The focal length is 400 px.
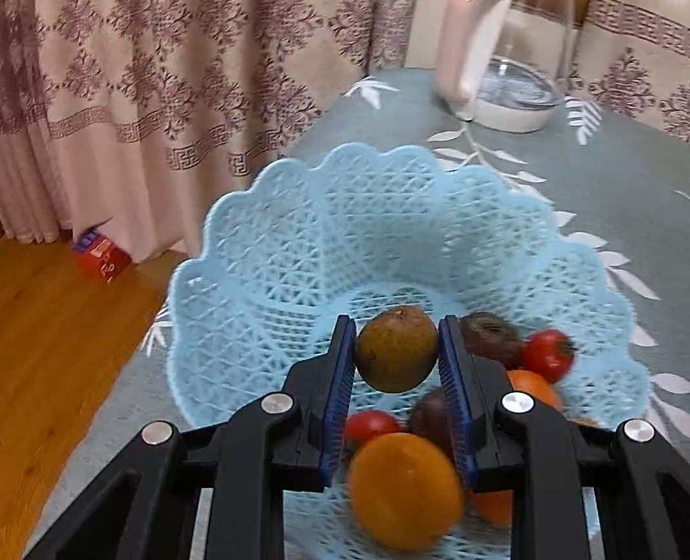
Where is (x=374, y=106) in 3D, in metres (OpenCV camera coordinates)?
(0.027, -0.172, 0.373)

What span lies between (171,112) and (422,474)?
2.443ft

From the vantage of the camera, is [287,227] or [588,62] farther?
[588,62]

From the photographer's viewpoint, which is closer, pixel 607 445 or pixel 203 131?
pixel 607 445

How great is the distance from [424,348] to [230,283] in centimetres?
9.9

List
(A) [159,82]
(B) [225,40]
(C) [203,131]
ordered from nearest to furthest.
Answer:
(B) [225,40], (A) [159,82], (C) [203,131]

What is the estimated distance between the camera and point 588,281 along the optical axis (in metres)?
0.191

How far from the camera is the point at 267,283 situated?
0.193m

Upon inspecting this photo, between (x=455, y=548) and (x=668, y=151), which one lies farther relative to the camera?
(x=668, y=151)

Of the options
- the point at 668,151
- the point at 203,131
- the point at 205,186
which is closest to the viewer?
the point at 668,151

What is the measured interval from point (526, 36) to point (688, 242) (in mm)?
271

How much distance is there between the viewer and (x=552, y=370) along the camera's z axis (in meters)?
0.169

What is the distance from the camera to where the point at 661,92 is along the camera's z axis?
0.433 m

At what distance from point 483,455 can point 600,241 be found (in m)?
0.278

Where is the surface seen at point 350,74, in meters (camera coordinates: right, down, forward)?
(0.002, -0.319, 0.567)

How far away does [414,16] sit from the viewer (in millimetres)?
538

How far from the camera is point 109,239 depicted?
3.697 feet

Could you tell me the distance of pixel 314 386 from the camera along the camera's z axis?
0.090 m

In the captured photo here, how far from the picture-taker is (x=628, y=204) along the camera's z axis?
12.09 inches

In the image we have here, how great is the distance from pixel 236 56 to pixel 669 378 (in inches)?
27.75

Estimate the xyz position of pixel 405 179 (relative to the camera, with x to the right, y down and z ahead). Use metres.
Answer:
(0.034, -0.058, 0.225)

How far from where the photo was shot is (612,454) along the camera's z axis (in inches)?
2.36

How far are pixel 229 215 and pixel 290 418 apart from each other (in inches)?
4.68
